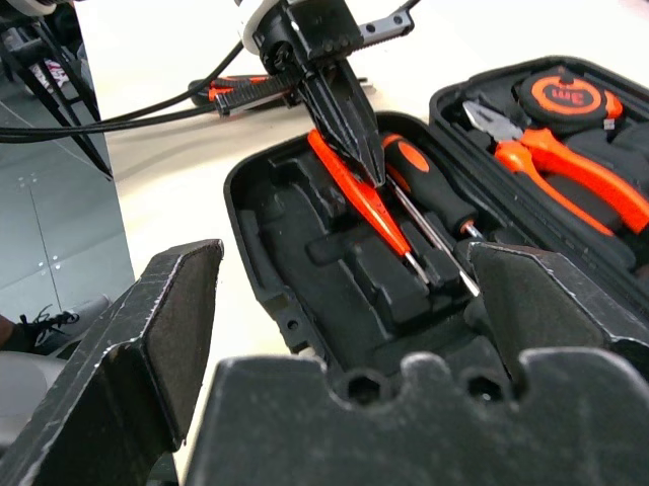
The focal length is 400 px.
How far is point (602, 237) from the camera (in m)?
0.202
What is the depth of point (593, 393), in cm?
4.8
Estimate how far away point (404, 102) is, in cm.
31.7
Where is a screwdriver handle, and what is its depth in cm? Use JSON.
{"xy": [418, 176], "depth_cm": 23.8}
